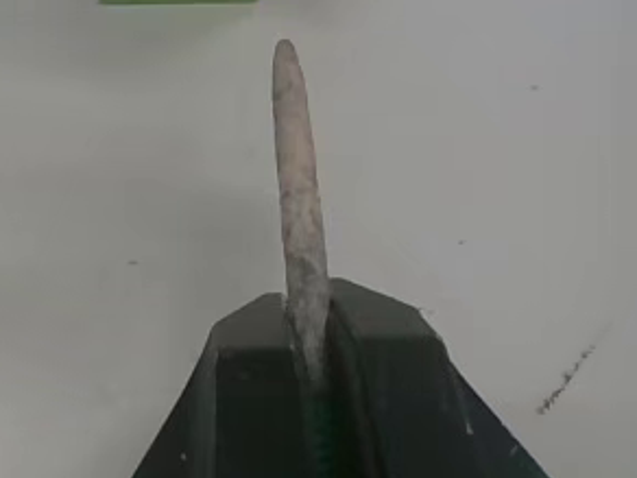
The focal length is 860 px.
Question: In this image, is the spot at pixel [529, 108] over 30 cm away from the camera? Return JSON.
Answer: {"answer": false}

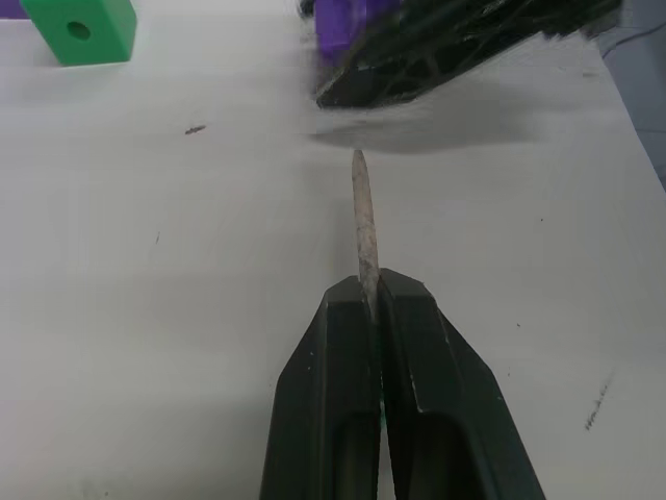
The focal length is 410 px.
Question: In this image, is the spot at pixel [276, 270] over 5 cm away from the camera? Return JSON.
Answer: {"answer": true}

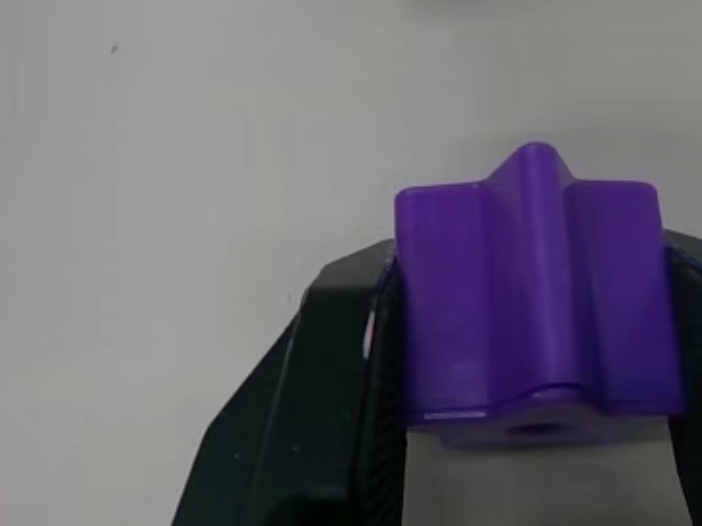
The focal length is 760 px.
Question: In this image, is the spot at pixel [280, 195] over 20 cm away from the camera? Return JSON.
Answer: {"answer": false}

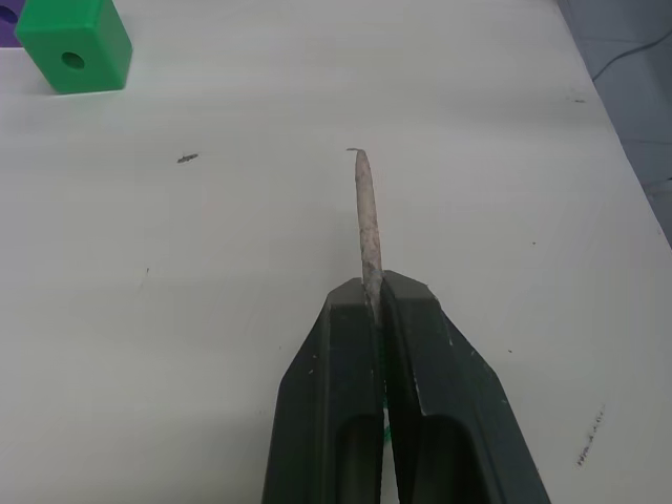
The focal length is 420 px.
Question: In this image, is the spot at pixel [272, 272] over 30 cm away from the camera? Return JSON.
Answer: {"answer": false}

